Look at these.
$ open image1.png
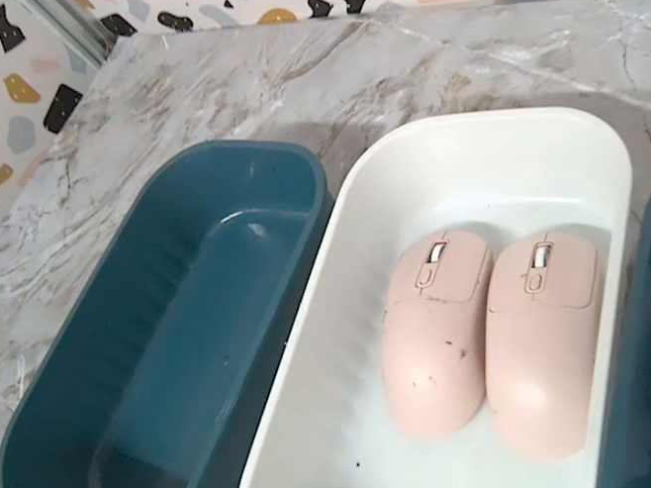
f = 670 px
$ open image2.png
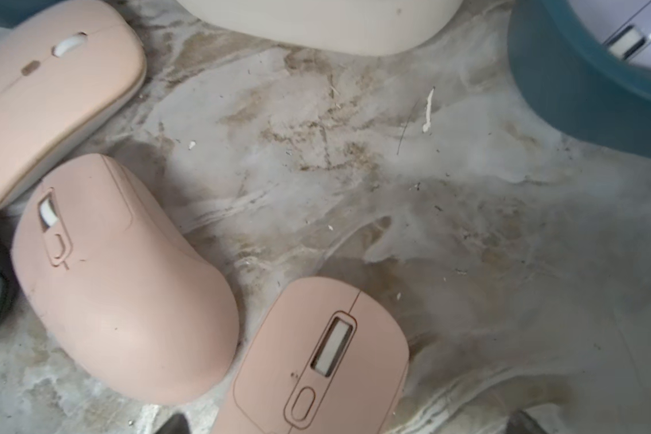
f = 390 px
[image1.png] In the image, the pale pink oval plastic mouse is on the right.
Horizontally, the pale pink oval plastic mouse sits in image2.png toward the left.
